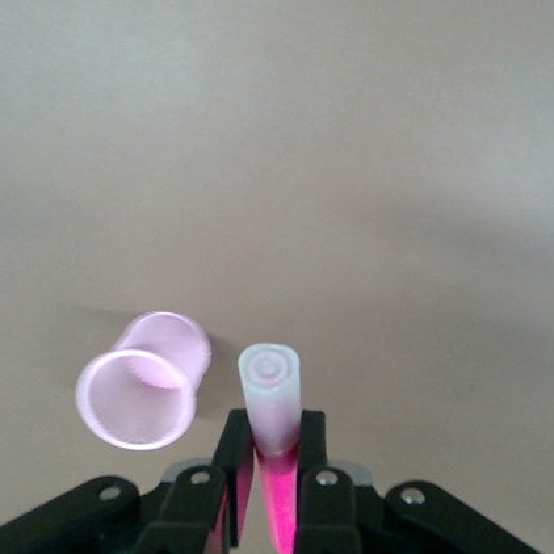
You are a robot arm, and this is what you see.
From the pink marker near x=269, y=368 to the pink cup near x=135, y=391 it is 39.2 cm.
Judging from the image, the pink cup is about 12.9 cm long.
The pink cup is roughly 8.8 cm across.
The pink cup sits 48.3 cm from the camera.
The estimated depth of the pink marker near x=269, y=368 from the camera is 13.4 cm.
